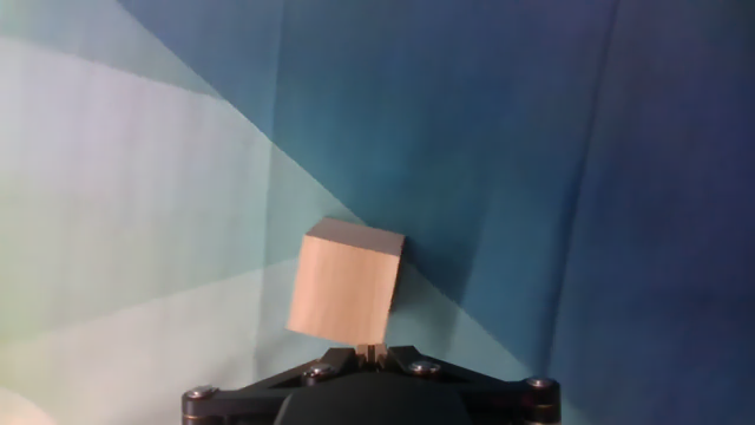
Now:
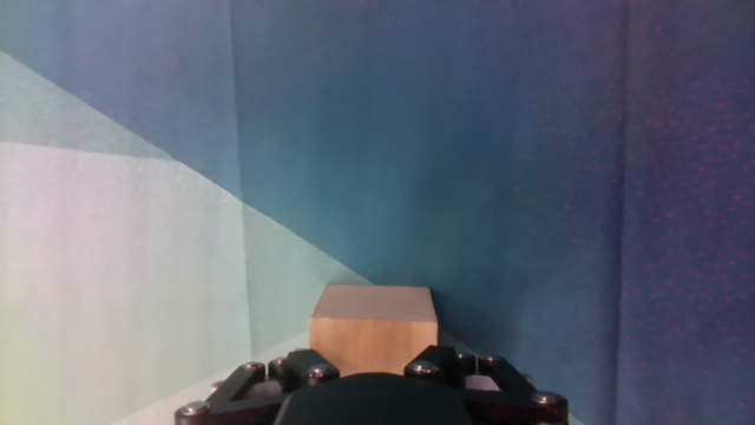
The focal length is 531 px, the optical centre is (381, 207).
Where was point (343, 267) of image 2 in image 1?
[342, 206]
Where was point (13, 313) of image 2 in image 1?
[83, 202]
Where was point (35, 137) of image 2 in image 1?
[118, 66]
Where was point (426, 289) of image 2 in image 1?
[402, 236]
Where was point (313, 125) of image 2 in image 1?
[335, 88]
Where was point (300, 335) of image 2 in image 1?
[301, 255]
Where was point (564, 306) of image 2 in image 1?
[516, 266]
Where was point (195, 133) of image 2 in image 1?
[241, 81]
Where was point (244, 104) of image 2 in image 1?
[283, 63]
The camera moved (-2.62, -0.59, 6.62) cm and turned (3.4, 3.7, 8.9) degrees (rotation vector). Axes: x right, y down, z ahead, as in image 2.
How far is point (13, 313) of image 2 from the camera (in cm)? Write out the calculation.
Same point in image 1: (83, 202)
Lens distortion: small
With the camera's turn undone = (83, 202) rotated by (-3.4, -3.7, -8.9) degrees = (40, 285)
Parallax in y = 285 - 313 = -28 px
Pixels from centre = 285 - 207 = 78 px
Depth = (focal length * move down - pixels from centre * move ahead) / parallax = (531 * (-0.59) - 78 * 6.62) / (-28) = (-313.29 - 516.36) / (-28) = -829.65 / (-28) = 29.6 cm
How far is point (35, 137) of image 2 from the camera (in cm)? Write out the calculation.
Same point in image 1: (118, 66)
Lens distortion: small
With the camera's turn undone = (118, 66) rotated by (-3.4, -3.7, -8.9) degrees = (60, 141)
Parallax in x = 60 - 35 = 25 px
Pixels from centre = 60 - 381 = -321 px
Depth = (focal length * move right - pixels from centre * move ahead) / parallax = (531 * (-2.62) - (-321) * 6.62) / 25 = (-1391.22 - (-2125.02)) / 25 = 733.8 / 25 = 29.4 cm
